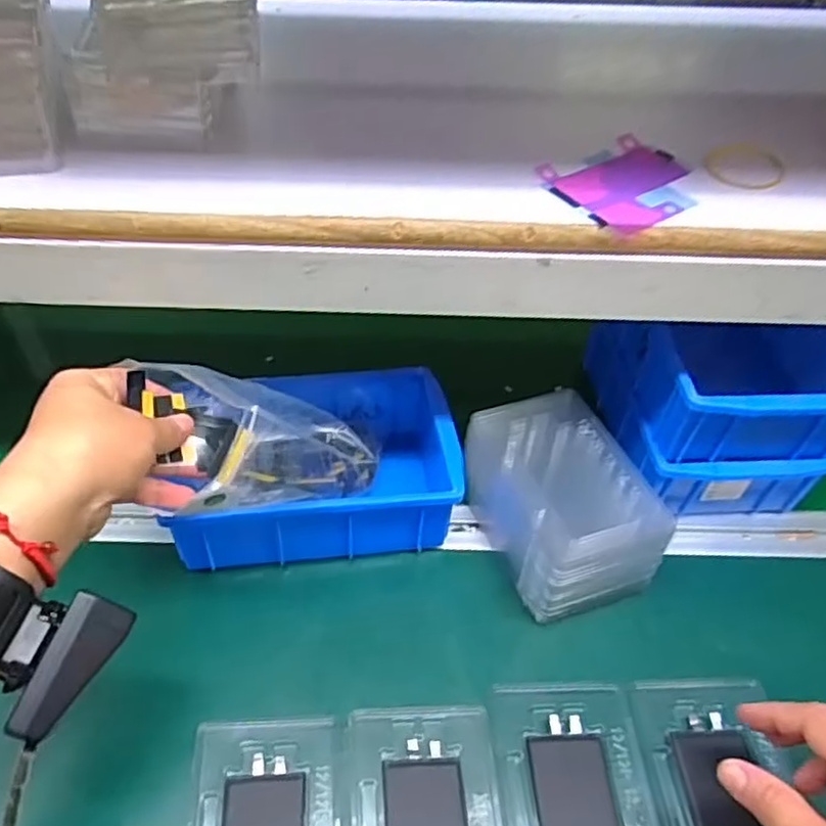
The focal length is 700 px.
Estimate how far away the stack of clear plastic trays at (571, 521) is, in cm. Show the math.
Opposite edges: (512, 403), (619, 597)
Physical size ≈ 15.5 cm
Size in pixels = √((619 - 512)² + (597 - 403)²) = 222 px
Depth = focal length × physical size / size in pixels = 700 × 15.5 / 222 = 48.9 cm
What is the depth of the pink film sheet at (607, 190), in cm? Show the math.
Opposite edges: (540, 171), (693, 204)
Physical size ≈ 8.4 cm
Size in pixels = √((693 - 540)² + (204 - 171)²) = 157 px
Depth = focal length × physical size / size in pixels = 700 × 8.4 / 157 = 37.5 cm
